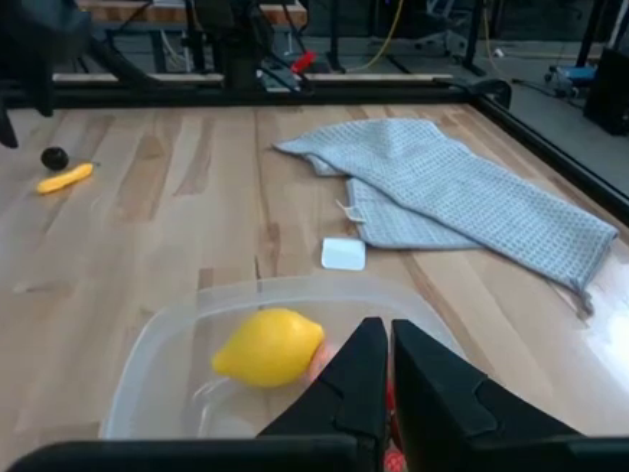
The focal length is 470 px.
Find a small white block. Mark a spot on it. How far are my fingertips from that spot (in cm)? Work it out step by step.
Where the fingertips would meet: pixel (398, 338), depth ≈ 10.9 cm
Small white block: pixel (345, 250), depth ≈ 40.1 cm
Forward = object depth - fingertip depth = 40.1 - 10.9 = 29.2 cm
Right of the fingertips ≈ -1.6 cm
Down from the fingertips ≈ -2.5 cm
Straight-line distance = √(forward² + right² + down²) = √(29.2² + (-1.6)² + (-2.5)²) = 29.4 cm
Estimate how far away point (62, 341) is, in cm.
30.1
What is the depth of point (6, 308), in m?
0.32
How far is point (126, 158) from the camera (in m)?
0.54
